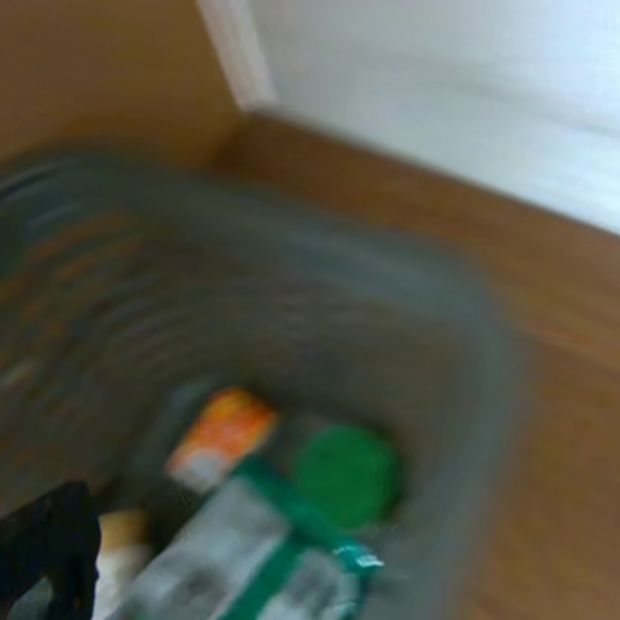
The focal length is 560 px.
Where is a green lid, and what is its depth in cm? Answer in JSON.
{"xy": [348, 462], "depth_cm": 38.5}
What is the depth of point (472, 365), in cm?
23.6
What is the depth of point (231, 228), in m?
0.293
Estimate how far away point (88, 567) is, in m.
0.092
